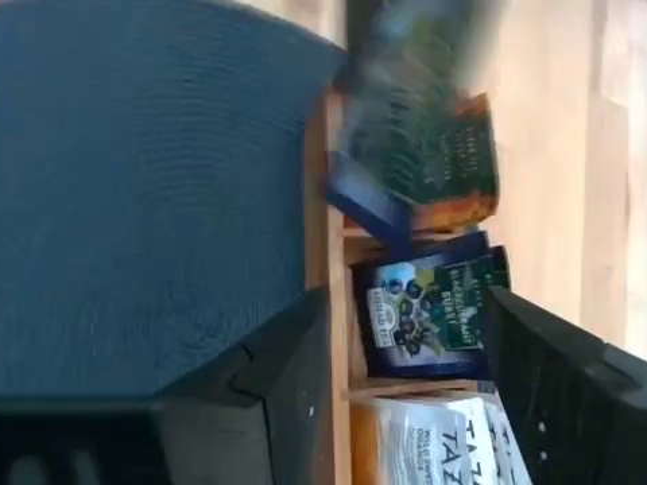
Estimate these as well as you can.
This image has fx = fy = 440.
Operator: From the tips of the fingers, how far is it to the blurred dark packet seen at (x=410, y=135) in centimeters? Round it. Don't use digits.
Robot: fourteen centimetres
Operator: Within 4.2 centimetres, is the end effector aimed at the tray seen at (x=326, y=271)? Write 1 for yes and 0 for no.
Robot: 0
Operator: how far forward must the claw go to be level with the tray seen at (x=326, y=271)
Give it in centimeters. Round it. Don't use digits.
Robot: twelve centimetres
